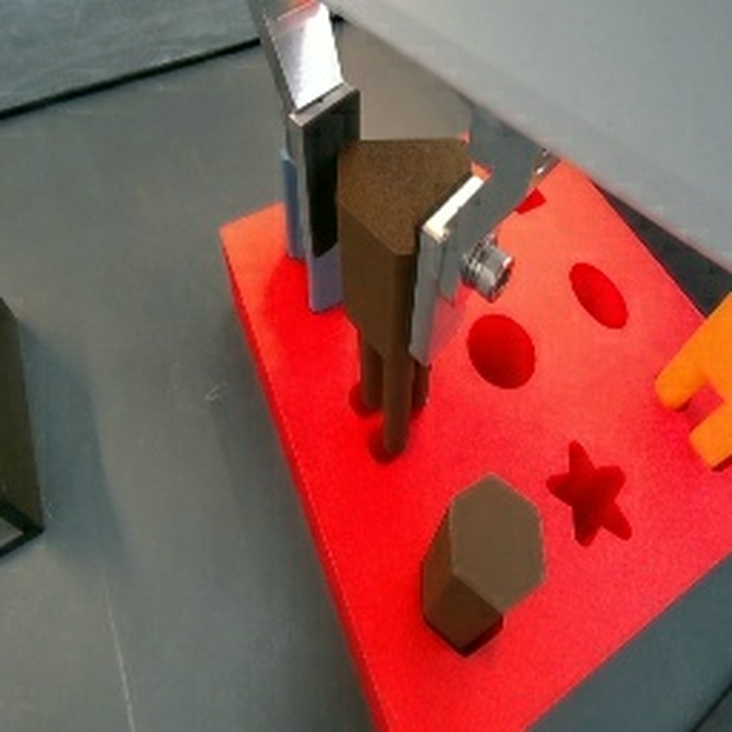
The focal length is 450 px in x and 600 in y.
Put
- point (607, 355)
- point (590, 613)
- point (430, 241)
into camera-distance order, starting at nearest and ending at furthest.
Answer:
point (430, 241) < point (590, 613) < point (607, 355)

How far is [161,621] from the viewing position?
0.22 metres

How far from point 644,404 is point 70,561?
0.975ft

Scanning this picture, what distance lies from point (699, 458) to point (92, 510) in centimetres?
30.7

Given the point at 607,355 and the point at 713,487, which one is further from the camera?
the point at 607,355

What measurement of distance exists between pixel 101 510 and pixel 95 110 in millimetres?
276

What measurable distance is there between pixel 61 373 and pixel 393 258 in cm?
24.1

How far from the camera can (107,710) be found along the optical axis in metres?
0.20

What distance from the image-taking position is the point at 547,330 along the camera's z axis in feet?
0.78

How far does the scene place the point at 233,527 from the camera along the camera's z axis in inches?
9.32

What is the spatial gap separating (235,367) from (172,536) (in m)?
0.08

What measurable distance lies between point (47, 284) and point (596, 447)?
1.119ft

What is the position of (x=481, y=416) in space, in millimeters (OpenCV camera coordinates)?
(60, 18, 214)

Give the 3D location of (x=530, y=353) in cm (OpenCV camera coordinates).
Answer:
(9.2, -0.5, 23.6)

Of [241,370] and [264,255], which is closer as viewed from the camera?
[264,255]

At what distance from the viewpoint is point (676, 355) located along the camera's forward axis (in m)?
0.21

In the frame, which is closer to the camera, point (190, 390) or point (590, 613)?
point (590, 613)

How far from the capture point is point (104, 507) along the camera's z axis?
238 mm

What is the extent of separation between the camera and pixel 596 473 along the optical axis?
0.21 m

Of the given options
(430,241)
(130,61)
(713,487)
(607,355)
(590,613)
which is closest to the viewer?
(430,241)

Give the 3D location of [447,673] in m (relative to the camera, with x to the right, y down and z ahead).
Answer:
(0.034, 0.087, 0.168)

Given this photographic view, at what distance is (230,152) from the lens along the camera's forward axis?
1.186 ft

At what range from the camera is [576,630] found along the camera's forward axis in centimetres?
17.6
